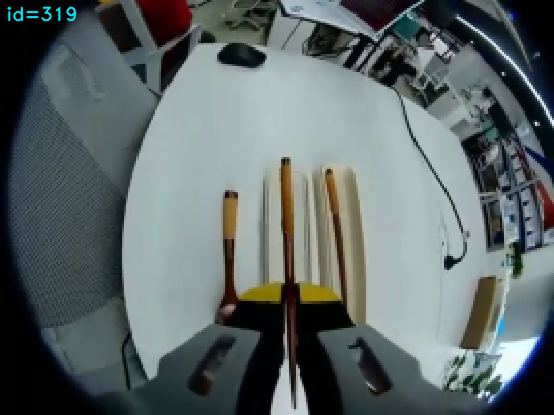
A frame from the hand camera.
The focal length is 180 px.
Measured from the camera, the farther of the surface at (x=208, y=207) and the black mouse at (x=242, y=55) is the black mouse at (x=242, y=55).
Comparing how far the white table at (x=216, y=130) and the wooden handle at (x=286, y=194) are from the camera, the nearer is the wooden handle.
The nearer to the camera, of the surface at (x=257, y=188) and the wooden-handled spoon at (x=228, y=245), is the wooden-handled spoon at (x=228, y=245).
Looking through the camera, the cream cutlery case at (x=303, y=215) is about 22.4 cm away.
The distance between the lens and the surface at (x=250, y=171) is 22.3 cm.
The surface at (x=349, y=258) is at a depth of 21.3 cm.
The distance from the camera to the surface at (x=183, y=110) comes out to 22.1 cm.
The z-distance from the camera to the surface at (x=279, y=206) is 21.9 cm.
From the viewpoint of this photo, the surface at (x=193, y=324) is 15.1 cm away.
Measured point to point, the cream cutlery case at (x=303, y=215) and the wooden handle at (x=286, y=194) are 9.2 cm apart.
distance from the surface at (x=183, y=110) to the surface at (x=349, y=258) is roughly 31.7 cm
